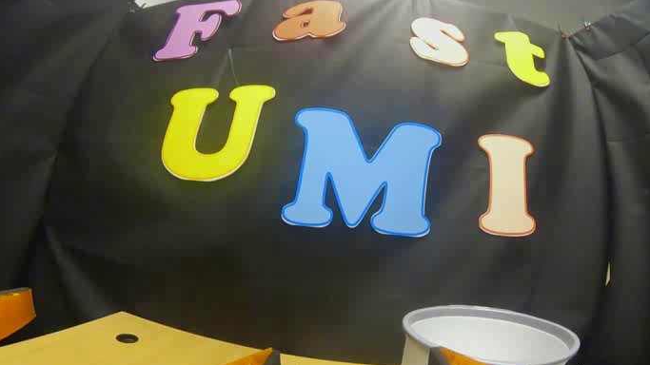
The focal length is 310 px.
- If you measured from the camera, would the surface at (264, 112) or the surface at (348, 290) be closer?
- The surface at (348, 290)
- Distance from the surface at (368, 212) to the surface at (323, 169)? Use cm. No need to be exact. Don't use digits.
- Fourteen centimetres
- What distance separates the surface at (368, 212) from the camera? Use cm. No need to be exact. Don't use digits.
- Sixty-two centimetres
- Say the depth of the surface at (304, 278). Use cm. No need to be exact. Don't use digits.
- Sixty centimetres
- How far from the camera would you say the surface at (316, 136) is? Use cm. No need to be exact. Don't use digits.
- Sixty-six centimetres
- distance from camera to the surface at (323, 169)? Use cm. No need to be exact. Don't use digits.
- Sixty-four centimetres
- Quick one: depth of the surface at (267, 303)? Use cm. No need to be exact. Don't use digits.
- Fifty-nine centimetres
